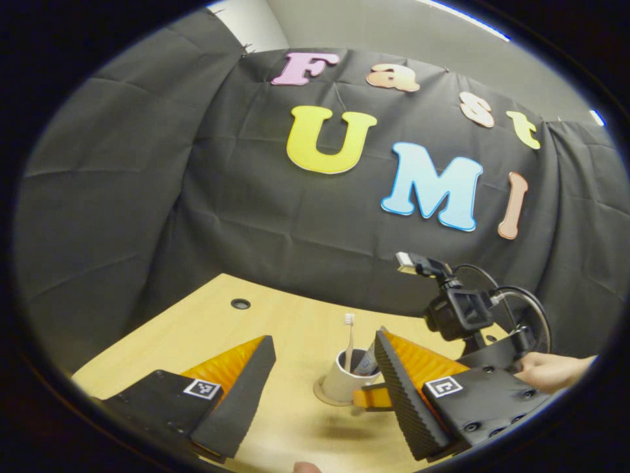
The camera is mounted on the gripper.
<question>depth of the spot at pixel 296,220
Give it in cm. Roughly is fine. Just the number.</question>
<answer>83</answer>
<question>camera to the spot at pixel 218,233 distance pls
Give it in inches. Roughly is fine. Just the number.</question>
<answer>34</answer>
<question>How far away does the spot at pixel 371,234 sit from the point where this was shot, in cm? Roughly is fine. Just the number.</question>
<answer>80</answer>
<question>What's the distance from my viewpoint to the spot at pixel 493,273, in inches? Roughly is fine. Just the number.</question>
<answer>28</answer>
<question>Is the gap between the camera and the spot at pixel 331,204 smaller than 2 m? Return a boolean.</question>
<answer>True</answer>
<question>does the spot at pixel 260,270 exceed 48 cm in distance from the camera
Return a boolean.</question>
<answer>True</answer>
